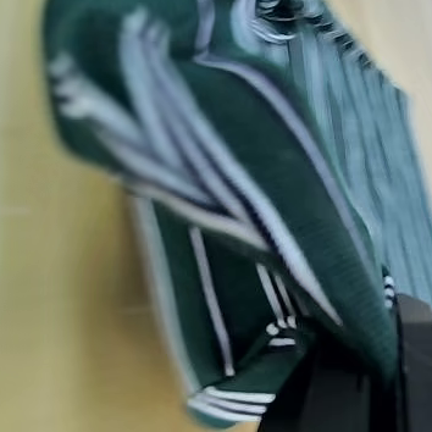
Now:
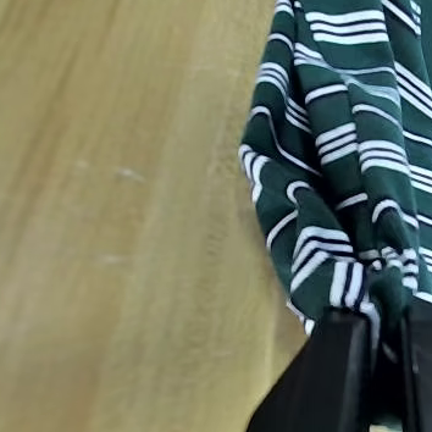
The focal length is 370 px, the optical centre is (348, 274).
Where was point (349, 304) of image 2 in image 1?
moved
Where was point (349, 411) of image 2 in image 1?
on the gripper
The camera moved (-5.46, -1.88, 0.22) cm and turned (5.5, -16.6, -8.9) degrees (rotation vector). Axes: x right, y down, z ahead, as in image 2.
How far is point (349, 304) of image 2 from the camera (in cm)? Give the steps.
Same point in image 1: it moved, so can't triangulate
Depth by eye ≈ 8.0 cm
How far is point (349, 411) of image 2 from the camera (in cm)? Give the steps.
Same point in image 1: it moves with the camera, so can't triangulate
Depth by eye ≈ 6.1 cm
